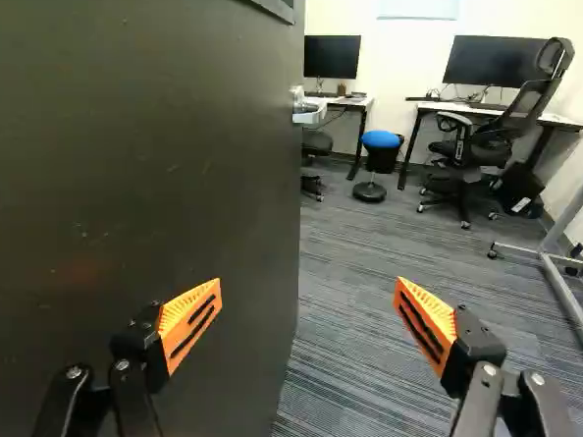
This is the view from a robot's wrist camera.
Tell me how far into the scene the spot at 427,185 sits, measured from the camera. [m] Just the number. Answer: 2.39
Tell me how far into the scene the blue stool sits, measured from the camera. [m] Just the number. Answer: 1.90
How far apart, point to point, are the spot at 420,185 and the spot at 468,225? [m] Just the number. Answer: 0.83
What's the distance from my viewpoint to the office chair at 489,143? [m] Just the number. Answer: 1.65
